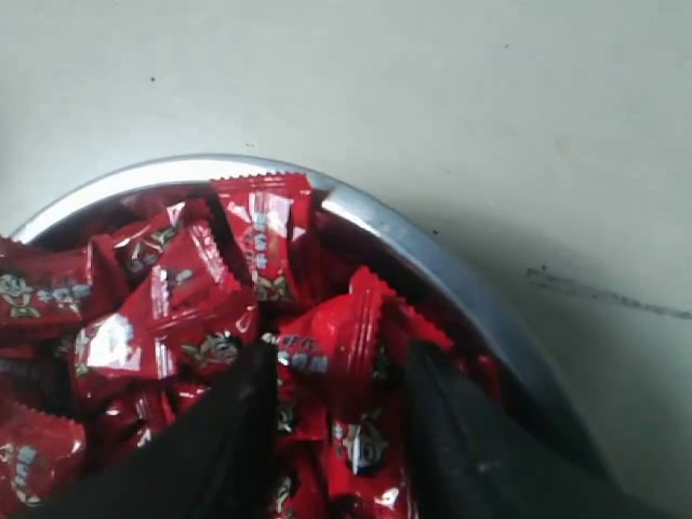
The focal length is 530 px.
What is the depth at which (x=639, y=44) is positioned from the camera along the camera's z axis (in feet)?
0.47

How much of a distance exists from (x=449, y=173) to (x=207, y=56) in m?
0.11

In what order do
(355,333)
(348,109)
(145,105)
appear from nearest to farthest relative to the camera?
(355,333) < (348,109) < (145,105)

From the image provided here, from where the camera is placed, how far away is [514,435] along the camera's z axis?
0.08m

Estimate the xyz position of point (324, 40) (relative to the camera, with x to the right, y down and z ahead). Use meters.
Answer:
(-0.007, -0.068, 0.186)

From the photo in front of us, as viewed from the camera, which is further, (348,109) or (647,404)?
(348,109)

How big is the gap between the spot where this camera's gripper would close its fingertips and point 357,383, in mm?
4

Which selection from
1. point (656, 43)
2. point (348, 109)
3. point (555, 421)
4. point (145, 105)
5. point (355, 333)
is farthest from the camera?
point (145, 105)

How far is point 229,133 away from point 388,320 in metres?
0.10

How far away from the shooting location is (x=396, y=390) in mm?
125

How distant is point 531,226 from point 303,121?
0.275 ft

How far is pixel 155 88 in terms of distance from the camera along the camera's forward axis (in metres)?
0.22

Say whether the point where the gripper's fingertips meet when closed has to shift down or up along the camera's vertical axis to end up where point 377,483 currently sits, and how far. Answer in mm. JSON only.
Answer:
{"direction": "down", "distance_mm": 24}

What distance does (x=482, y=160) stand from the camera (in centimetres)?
15.6

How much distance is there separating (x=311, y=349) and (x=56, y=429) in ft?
0.25

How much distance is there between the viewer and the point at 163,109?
21.2cm

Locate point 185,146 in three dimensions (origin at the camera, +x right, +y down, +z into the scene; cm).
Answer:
(-6.1, -3.4, 20.4)

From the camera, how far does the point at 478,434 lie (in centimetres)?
7.9

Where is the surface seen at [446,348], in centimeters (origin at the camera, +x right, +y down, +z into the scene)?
(2.3, 2.5, 11.9)

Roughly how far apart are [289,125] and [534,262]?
3.69 inches

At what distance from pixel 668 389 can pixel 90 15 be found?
0.852ft

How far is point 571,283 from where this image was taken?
0.459ft

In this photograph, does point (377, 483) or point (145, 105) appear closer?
point (377, 483)

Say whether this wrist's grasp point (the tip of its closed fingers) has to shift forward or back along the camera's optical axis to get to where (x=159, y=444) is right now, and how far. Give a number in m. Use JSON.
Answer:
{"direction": "back", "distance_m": 0.045}

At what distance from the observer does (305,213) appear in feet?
0.42

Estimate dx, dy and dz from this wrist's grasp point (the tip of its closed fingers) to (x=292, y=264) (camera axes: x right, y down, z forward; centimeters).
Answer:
(-1.2, -2.5, 1.1)

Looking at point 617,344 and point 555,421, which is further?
point 617,344
